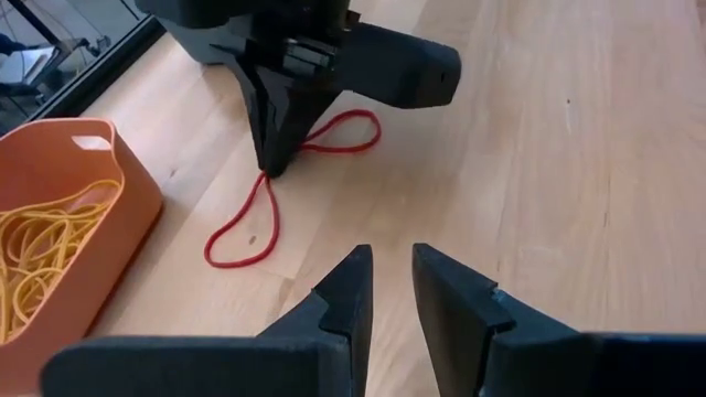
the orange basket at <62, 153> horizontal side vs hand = left
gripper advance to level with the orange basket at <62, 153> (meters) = 0.14
